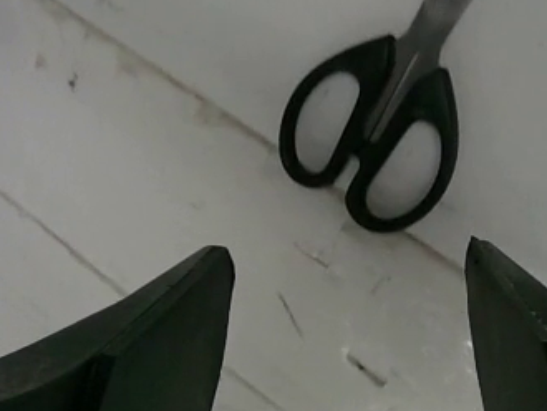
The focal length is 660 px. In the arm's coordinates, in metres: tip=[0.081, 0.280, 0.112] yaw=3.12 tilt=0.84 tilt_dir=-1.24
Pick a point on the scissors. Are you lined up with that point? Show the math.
Scissors: pixel (406, 88)
Where the gripper would land if lowered vertically: (447, 202)
Gap right in the image ≈ -0.012 m
Gap up in the image ≈ 0.040 m
Image right, in the arm's axes = (cos(yaw), sin(yaw)) = (cos(3.12), sin(3.12)) = (-1.000, 0.022)
Image up, in the arm's axes = (-sin(yaw), cos(yaw)) = (-0.022, -1.000)
Move = gap right × image right + gap up × image up = -0.012 × (-1.000, 0.022) + 0.040 × (-0.022, -1.000) = (0.011, -0.040) m
New position = tip + move = (0.081, 0.280) + (0.011, -0.040) = (0.092, 0.240) m
Distance to move = √(0.011² + (-0.040)²) = 0.041 m
Lined up (within 0.02 m)? 0.041 ≥ 0.02, so no
